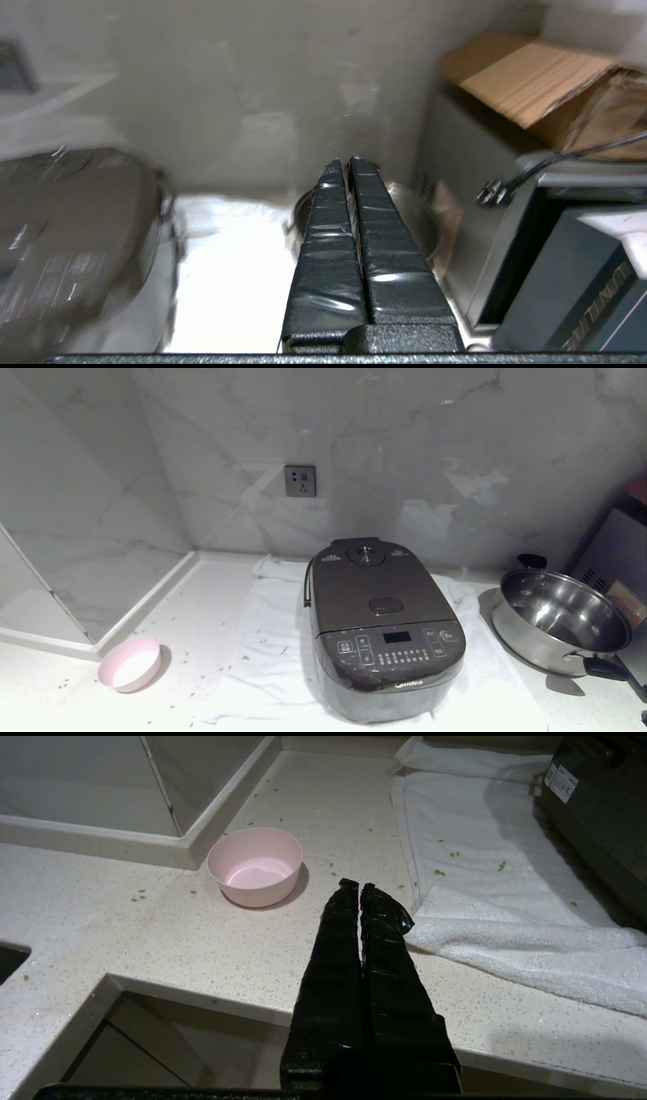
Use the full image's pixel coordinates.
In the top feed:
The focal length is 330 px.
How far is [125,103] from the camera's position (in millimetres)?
628

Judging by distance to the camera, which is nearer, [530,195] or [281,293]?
[530,195]

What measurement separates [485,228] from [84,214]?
18.26 inches

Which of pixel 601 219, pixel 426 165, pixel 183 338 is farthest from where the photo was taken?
pixel 426 165

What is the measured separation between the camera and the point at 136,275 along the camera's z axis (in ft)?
1.077

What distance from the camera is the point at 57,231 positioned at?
0.328m

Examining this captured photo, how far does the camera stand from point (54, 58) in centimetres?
58.0

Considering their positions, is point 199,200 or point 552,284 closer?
point 552,284

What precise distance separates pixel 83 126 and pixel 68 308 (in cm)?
51.1

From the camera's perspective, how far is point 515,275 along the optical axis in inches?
15.47

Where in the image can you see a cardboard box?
(530, 75)

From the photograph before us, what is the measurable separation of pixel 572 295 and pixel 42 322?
47.8cm

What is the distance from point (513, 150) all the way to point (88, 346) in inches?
18.55

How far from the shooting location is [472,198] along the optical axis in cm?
43.2

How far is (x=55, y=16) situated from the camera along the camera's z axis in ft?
1.790

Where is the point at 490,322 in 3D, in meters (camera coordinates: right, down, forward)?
(0.223, 0.189, 0.437)

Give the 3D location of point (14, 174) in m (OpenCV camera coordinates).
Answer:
(-0.384, -0.010, 0.398)

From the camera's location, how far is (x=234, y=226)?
59.0cm
